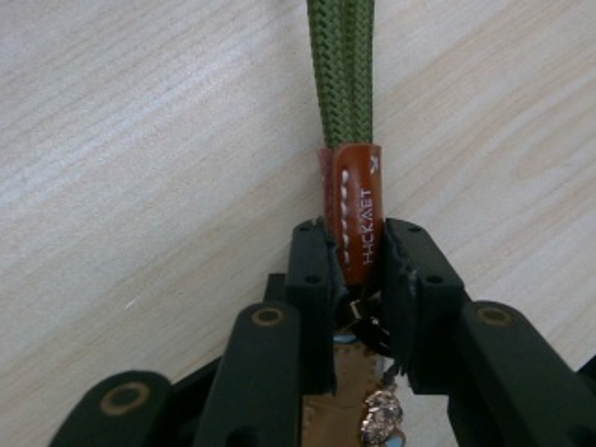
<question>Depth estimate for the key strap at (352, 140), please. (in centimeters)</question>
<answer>8.7</answer>
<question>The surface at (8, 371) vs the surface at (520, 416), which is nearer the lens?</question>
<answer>surface at (520, 416)</answer>
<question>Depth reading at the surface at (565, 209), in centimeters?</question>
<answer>12.7</answer>
